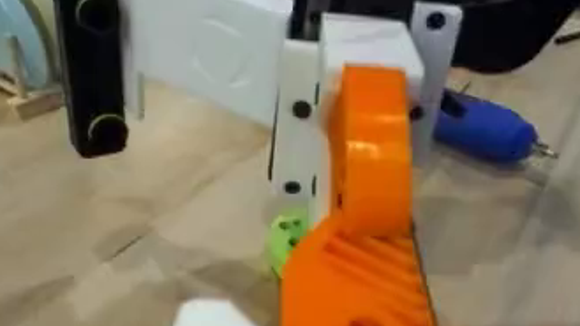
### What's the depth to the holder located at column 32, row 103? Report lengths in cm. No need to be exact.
Approx. 59 cm

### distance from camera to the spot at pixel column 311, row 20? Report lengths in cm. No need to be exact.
Approx. 26 cm

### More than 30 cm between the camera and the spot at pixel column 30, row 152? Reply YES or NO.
YES

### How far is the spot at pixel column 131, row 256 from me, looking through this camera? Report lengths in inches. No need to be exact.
Approx. 17 in

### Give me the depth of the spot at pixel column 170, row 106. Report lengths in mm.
Approx. 617 mm

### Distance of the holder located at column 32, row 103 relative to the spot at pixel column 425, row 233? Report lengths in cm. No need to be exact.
Approx. 36 cm

